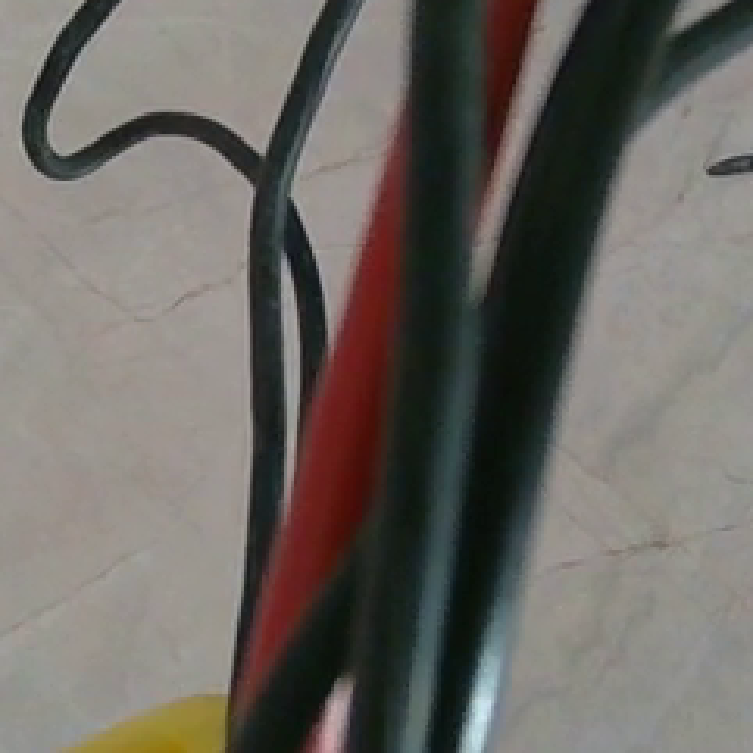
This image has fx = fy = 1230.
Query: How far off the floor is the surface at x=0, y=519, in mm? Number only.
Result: 0
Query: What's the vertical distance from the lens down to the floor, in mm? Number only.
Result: 262
